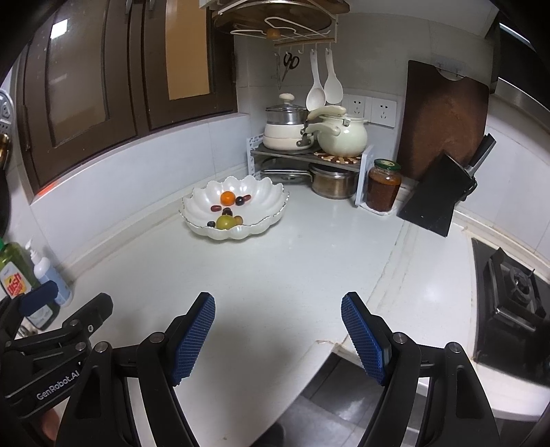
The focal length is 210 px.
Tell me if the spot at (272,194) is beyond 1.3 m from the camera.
No
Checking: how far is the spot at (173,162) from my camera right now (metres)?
0.542 m or so.
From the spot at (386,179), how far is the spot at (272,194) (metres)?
I'd say 0.328 m.
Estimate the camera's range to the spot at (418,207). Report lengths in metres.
0.503 m.
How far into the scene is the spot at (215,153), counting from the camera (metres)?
About 0.649 m from the camera.
